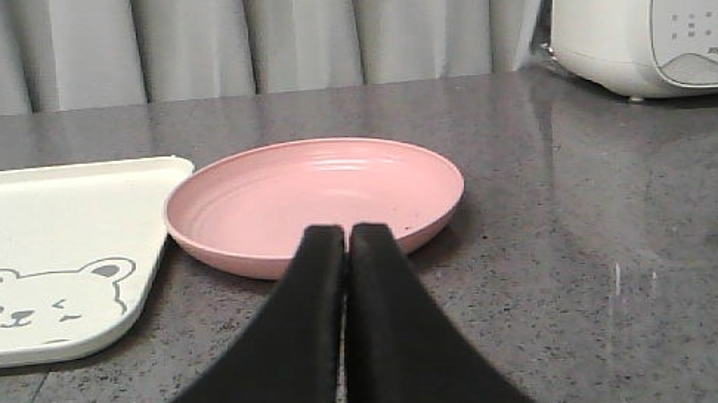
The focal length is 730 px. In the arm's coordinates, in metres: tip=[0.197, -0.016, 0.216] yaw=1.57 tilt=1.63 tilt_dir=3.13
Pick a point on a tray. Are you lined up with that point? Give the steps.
Tray: at (18, 266)
Where the gripper would land if lowered straight down: below the image
Gap right in the image ≈ -0.211 m
Gap up in the image ≈ 0.302 m
Image right, in the arm's axes = (cos(yaw), sin(yaw)) = (cos(1.57), sin(1.57)) = (0.001, 1.000)
Image up, in the arm's axes = (-sin(yaw), cos(yaw)) = (-1.000, 0.001)
Move = gap right × image right + gap up × image up = -0.211 × (0.001, 1.000) + 0.302 × (-1.000, 0.001) = (-0.302, -0.211) m
Target = tip + move = (0.197, -0.016) + (-0.302, -0.211) = (-0.105, -0.227) m
Length of the move = √((-0.302)² + (-0.211)²) = 0.368 m
Lined up (within 0.02 m)? 0.368 ≥ 0.02, so no
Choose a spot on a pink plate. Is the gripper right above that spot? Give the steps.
Pink plate: at (238, 214)
Where the gripper would land if lowered straight down: below the image
Gap right in the image ≈ -0.079 m
Gap up in the image ≈ 0.348 m
Image right, in the arm's axes = (cos(yaw), sin(yaw)) = (cos(1.57), sin(1.57)) = (0.001, 1.000)
Image up, in the arm's axes = (-sin(yaw), cos(yaw)) = (-1.000, 0.001)
Move = gap right × image right + gap up × image up = -0.079 × (0.001, 1.000) + 0.348 × (-1.000, 0.001) = (-0.348, -0.079) m
Target = tip + move = (0.197, -0.016) + (-0.348, -0.079) = (-0.151, -0.095) m
Length of the move = √((-0.348)² + (-0.079)²) = 0.357 m
Lined up (within 0.02 m)? 0.357 ≥ 0.02, so no
